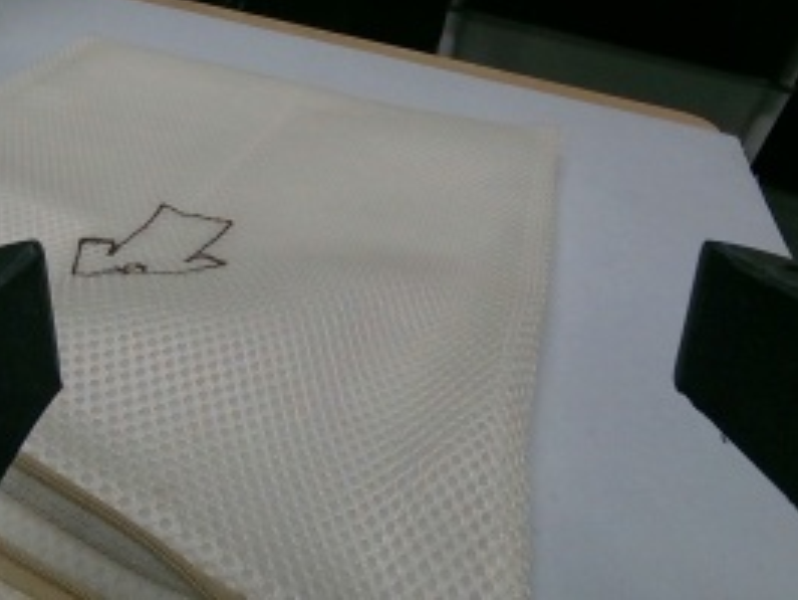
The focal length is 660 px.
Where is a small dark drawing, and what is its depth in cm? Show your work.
Pixel: (155, 242)
Edges: (78, 241), (223, 236)
Span in pixels = √((223 - 78)² + (241 - 236)²) = 145 px
Real span ≈ 5.5 cm
Distance = focal length × real span / span in pixels = 660 × 5.5 / 145 = 25.0 cm
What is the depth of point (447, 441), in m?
0.177
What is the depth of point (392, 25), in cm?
174.7
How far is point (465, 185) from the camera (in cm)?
30.7
